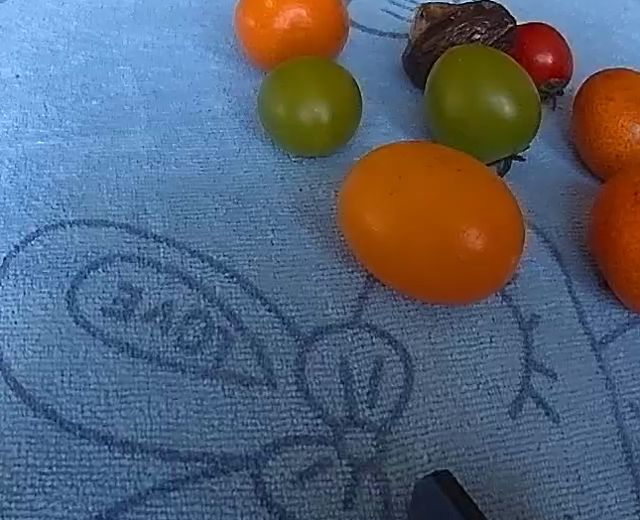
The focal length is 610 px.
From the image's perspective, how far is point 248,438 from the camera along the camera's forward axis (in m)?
0.12

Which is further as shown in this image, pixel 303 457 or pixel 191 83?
pixel 191 83

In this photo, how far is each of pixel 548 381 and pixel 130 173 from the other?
12.3 cm

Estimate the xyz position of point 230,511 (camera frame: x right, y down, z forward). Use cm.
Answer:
(-1.6, 4.9, 11.0)

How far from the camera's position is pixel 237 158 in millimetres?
173

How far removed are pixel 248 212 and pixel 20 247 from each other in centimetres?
6.1

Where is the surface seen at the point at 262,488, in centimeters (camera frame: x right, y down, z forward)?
(-1.0, 4.5, 11.5)

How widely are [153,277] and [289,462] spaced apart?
56 millimetres

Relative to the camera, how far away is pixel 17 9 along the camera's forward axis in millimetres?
227

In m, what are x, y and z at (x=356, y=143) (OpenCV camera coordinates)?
(0.012, -0.035, 0.182)

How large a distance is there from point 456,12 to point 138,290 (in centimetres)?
13.3

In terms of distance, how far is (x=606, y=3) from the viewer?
0.906ft

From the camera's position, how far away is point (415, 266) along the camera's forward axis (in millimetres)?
131

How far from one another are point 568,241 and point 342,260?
6.8cm

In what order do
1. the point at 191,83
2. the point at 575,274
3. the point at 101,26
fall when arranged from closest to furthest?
the point at 575,274, the point at 191,83, the point at 101,26

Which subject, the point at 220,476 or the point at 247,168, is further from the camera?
the point at 247,168

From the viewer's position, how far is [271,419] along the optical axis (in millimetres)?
125

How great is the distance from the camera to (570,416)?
13.2cm

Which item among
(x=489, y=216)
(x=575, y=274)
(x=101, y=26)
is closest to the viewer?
(x=489, y=216)

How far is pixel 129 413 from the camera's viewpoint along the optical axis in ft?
0.39

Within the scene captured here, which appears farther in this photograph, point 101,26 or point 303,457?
point 101,26

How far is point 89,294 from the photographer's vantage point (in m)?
0.14

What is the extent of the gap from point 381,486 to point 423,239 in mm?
52
